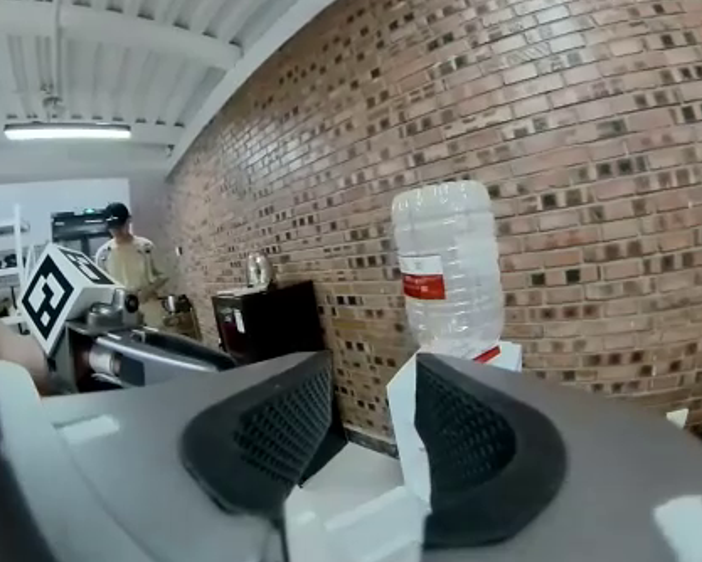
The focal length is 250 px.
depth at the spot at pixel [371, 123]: 90.1 centimetres
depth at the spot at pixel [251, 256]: 130.2 centimetres
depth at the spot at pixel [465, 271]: 49.6 centimetres
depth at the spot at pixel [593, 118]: 43.9 centimetres
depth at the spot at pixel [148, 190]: 293.6 centimetres
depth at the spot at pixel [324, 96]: 101.1 centimetres
